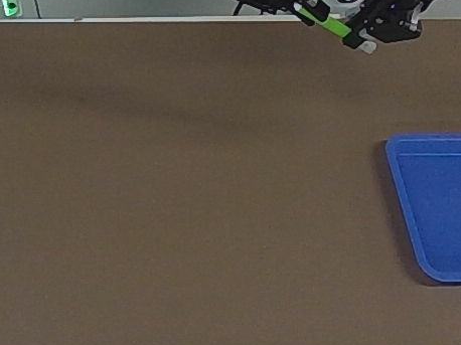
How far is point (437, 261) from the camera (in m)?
0.93
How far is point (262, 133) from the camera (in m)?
1.09
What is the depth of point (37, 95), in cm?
113.0
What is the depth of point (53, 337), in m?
0.87
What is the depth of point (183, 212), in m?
0.99
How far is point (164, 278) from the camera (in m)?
0.93
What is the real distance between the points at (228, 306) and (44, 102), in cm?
48.9
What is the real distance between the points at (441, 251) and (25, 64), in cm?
78.8
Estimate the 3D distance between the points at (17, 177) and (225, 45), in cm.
47.6
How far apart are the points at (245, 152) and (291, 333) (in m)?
0.32
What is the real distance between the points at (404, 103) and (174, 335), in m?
0.60
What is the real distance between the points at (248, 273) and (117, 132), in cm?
33.3
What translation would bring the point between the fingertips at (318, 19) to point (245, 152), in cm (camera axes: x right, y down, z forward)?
-5.2, 17.1, 29.3
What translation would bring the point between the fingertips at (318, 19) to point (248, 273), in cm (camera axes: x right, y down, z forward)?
-6.5, 35.1, 16.3
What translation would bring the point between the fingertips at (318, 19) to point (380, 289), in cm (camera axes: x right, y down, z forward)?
13.2, 37.3, 15.2
